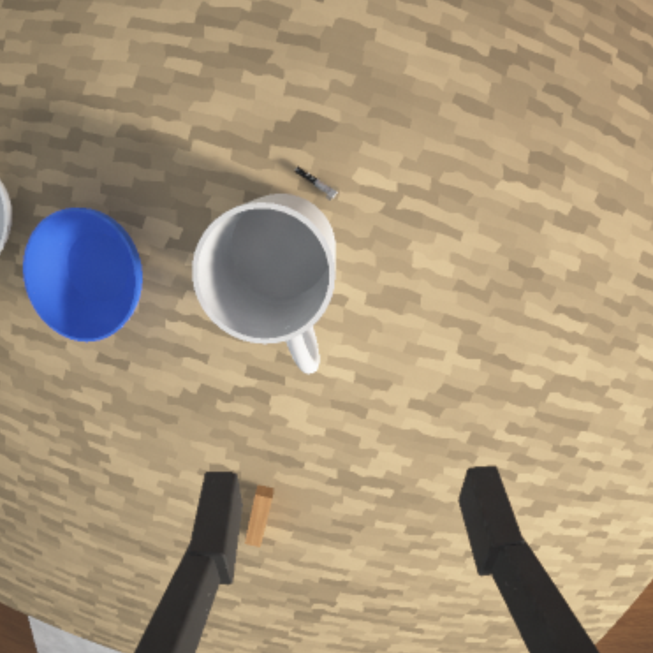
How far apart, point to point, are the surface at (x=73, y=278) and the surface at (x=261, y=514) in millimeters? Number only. 254
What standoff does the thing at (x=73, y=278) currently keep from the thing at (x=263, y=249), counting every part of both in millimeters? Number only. 57
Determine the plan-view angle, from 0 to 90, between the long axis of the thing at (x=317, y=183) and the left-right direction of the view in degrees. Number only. 34
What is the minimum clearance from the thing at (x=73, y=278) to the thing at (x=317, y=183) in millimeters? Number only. 121
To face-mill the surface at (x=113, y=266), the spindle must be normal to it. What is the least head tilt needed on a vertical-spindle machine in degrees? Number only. 0
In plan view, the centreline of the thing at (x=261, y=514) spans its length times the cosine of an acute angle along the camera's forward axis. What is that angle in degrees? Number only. 11
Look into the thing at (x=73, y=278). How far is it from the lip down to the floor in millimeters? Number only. 32
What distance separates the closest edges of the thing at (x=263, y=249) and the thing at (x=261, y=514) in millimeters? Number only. 146
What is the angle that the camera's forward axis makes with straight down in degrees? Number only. 19
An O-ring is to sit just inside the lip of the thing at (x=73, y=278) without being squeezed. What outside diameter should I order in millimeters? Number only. 94
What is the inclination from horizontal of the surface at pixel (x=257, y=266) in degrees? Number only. 0
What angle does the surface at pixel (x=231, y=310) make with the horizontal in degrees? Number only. 90
